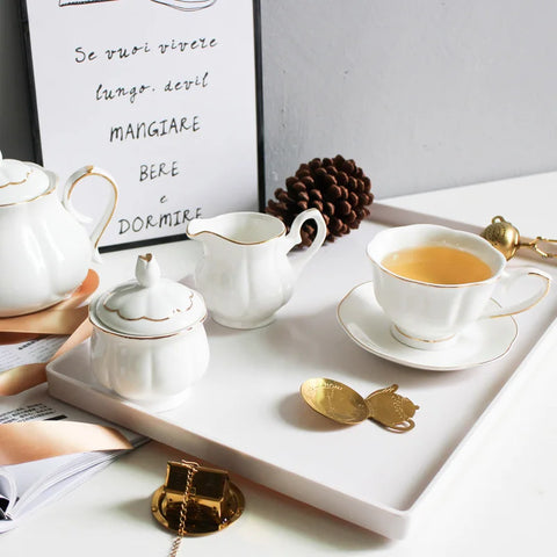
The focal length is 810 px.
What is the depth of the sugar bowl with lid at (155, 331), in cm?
66.7
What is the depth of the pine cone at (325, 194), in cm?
100.7
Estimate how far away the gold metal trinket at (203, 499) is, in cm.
59.9
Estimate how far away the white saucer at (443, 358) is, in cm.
78.5
